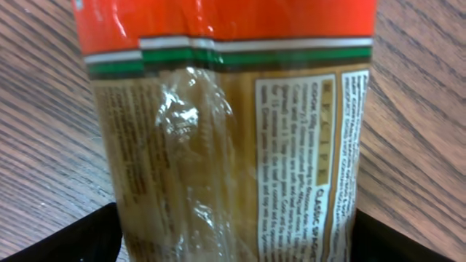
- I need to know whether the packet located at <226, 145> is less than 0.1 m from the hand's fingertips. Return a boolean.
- True
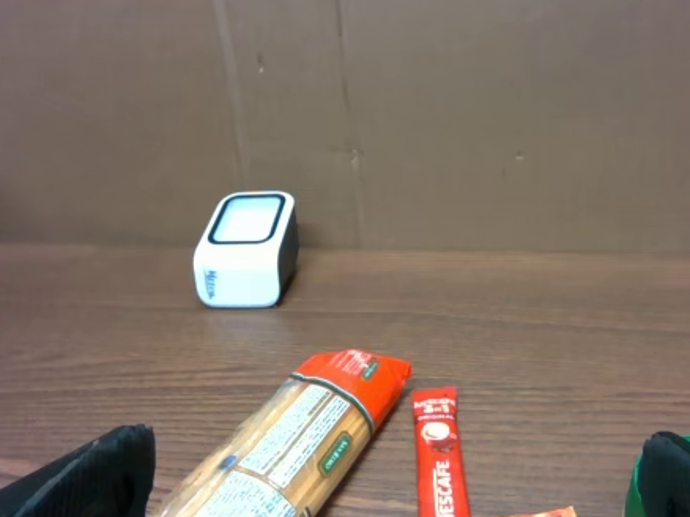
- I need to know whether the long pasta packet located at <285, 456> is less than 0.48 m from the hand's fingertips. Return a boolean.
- True
